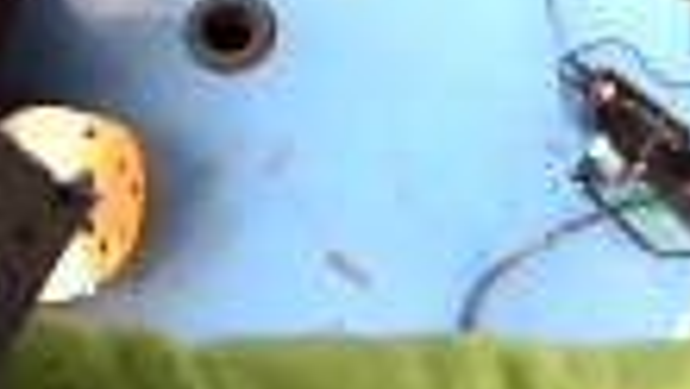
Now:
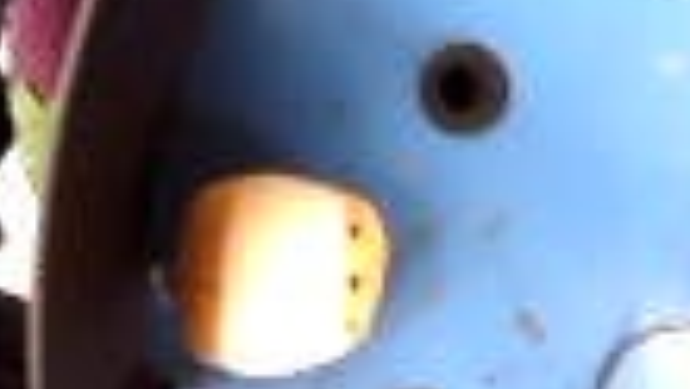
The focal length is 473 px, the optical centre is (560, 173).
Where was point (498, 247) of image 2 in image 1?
[291, 182]
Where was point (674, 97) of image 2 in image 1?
[470, 13]
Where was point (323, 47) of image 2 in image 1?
[108, 21]
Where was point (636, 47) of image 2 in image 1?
out of view
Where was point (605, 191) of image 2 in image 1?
[406, 111]
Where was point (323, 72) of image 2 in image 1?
[108, 42]
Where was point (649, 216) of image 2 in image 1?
[468, 133]
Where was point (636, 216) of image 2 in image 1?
[452, 134]
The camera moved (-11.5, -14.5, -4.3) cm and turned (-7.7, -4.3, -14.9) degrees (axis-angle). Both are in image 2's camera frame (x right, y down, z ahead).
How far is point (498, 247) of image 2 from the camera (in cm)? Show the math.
Match in image 1: (291, 182)
Lens distortion: too large to triangulate
Estimated depth ≈ 37.5 cm
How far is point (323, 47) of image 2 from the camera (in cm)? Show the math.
Match in image 1: (108, 21)
Lens distortion: too large to triangulate
Estimated depth ≈ 30.3 cm
